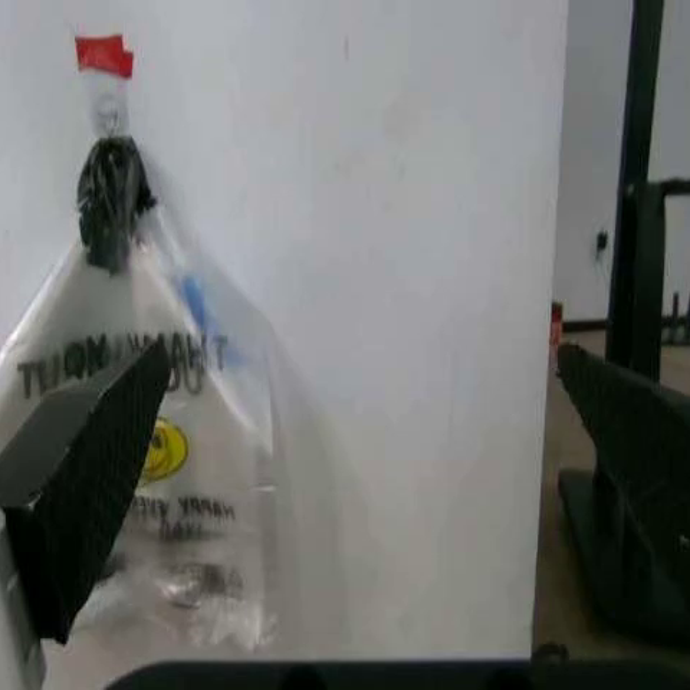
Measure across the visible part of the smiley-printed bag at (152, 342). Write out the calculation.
Actual size ≈ 26.4 cm
Edge pixels: (2, 348), (262, 339)
Apparent size = √((262 − 2)² + (348 − 339)²) = 260 px
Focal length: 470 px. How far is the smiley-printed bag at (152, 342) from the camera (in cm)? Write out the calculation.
Depth = focal length × actual size ÷ apparent size = 470 × 26.4 ÷ 260 = 47.7 cm
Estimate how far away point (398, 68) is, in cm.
51.2
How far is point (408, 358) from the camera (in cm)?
56.2
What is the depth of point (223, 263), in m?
0.53
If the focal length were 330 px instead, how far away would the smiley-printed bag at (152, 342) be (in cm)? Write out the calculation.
Depth = focal length × actual size ÷ apparent size = 330 × 26.4 ÷ 260 = 33.5 cm
